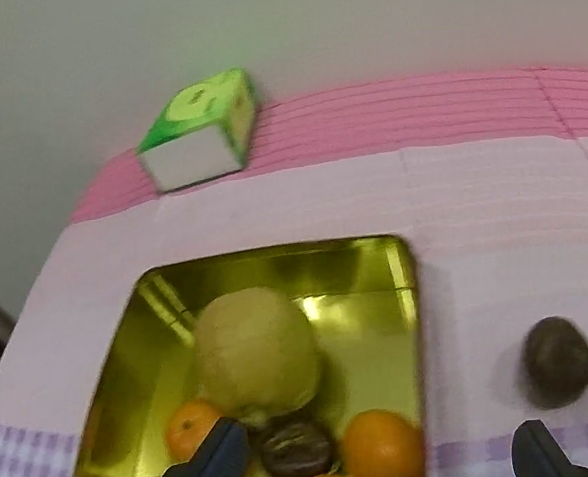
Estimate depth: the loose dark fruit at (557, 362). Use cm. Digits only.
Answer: 15.4
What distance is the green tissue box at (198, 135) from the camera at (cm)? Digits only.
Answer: 37.4
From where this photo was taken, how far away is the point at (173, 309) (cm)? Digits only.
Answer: 27.9
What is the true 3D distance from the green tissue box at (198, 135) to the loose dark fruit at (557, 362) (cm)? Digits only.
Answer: 33.8
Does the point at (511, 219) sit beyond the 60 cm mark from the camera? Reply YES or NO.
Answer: NO.
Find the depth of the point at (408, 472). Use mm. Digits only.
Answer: 147
